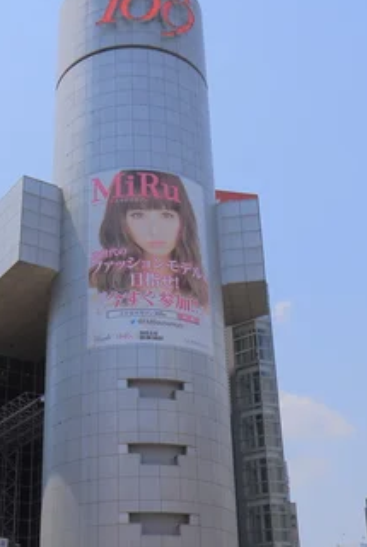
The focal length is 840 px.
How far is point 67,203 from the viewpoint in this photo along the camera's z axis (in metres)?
54.6

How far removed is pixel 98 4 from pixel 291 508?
4340cm

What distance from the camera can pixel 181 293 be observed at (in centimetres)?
4953

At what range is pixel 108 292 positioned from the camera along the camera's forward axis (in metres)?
49.2

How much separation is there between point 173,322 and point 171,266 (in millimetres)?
3494

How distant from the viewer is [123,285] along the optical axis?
161 feet

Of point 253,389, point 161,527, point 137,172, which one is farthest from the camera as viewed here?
point 253,389

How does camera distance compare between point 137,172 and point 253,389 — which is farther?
point 253,389

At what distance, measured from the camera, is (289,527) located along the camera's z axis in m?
65.3

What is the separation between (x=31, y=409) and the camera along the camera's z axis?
211 ft

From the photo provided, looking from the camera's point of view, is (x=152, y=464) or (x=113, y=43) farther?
(x=113, y=43)

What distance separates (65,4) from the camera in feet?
207

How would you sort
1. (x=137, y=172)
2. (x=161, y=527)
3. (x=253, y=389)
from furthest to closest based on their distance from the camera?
(x=253, y=389) > (x=137, y=172) > (x=161, y=527)

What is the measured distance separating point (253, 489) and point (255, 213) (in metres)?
22.7

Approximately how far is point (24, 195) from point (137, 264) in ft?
31.4

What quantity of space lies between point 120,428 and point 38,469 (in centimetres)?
2497

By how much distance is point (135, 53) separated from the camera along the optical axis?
58.7 metres

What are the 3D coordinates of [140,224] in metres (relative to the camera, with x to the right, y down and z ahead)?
(-2.58, -2.99, 50.88)

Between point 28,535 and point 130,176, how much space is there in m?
31.9

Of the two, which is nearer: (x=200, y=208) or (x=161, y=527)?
(x=161, y=527)

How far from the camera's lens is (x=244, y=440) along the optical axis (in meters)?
67.6

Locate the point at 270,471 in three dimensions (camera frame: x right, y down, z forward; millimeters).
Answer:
(6724, 15315, 65137)

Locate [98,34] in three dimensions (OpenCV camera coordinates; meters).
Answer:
(-6.02, -16.79, 59.54)
